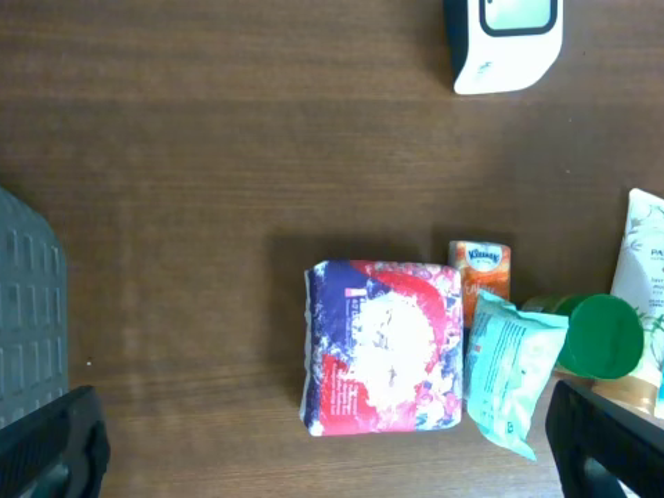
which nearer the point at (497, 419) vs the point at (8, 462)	the point at (8, 462)
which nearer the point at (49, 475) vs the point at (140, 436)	the point at (49, 475)
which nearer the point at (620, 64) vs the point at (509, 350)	the point at (509, 350)
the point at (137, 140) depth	40.3 cm
